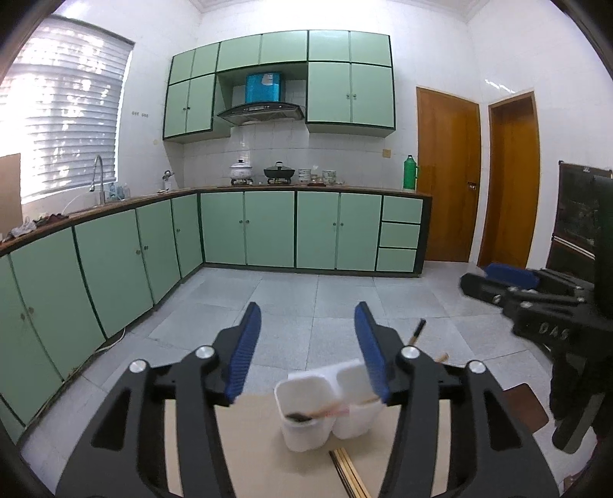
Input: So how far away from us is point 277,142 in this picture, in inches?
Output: about 92.5 in
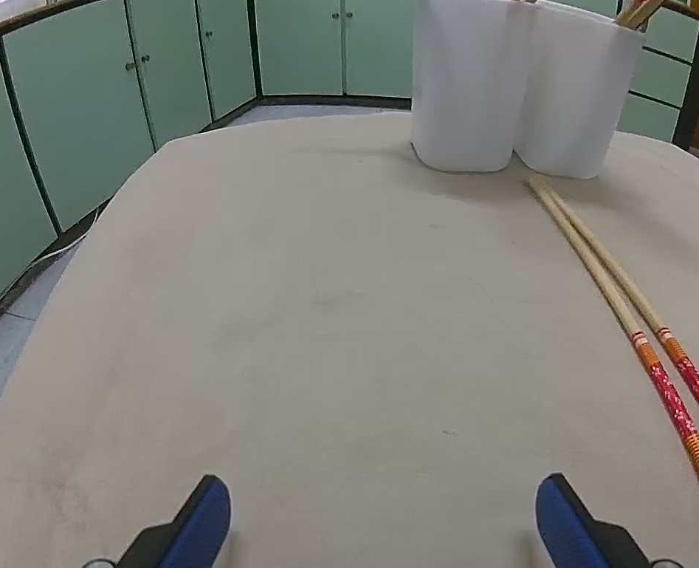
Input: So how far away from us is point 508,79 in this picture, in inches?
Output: about 9.7 in
